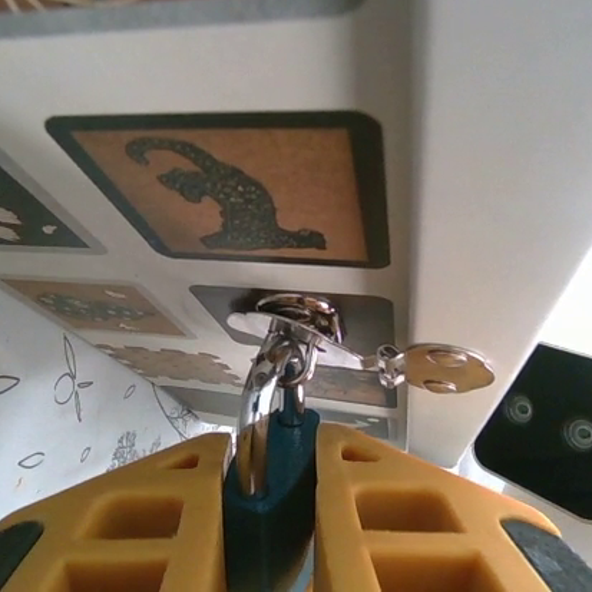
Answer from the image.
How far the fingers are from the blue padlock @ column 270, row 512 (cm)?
About 2.2 cm

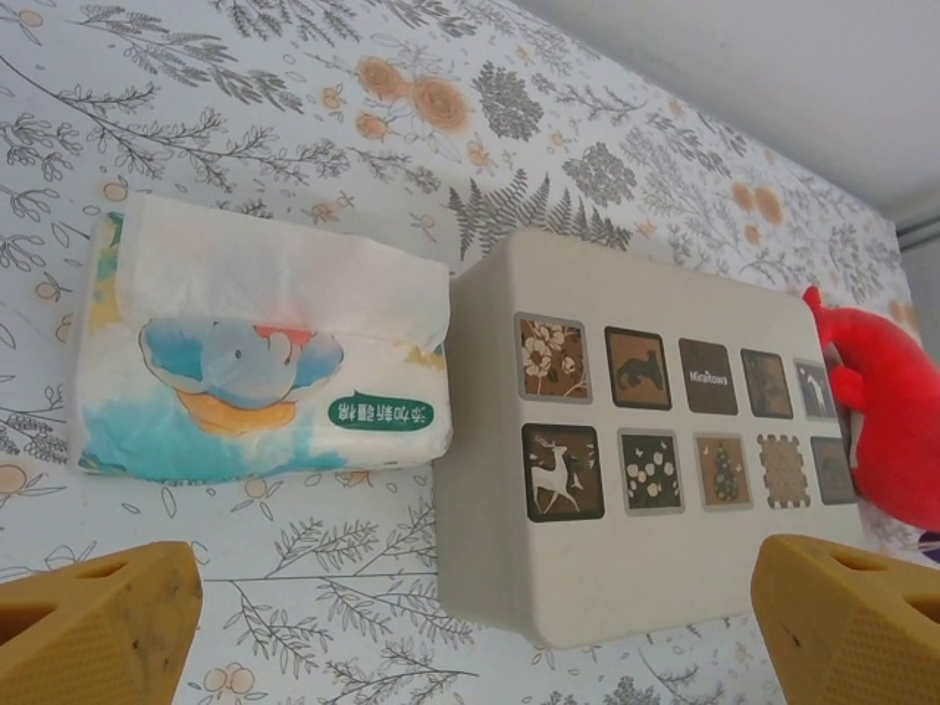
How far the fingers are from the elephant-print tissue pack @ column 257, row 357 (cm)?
About 14.9 cm

